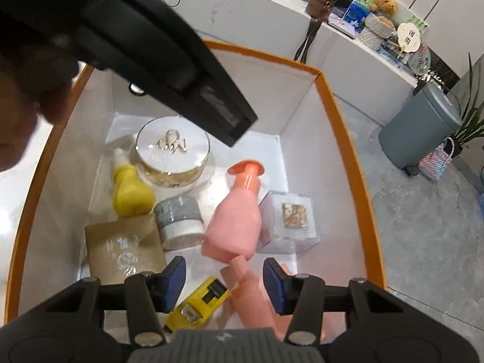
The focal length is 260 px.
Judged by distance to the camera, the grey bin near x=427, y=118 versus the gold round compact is farther.
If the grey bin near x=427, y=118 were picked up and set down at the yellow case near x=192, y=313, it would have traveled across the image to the left.
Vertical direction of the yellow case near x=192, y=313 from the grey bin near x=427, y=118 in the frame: down
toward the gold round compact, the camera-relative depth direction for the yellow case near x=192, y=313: farther
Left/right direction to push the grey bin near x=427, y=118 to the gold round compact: left.
